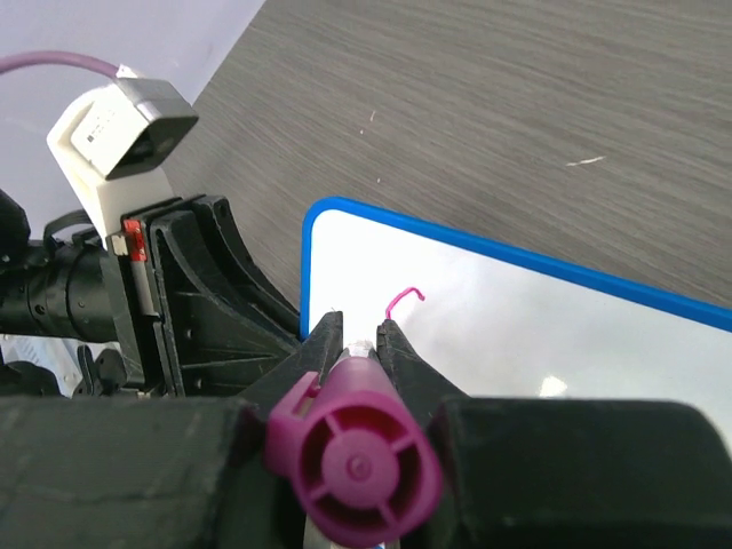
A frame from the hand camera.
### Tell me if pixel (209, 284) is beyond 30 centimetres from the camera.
no

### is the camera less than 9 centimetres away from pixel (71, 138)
no

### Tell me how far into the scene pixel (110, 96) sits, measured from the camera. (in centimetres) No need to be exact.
19 centimetres

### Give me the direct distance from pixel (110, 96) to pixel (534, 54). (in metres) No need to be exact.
0.30 metres

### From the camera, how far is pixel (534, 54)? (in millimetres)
348 millimetres

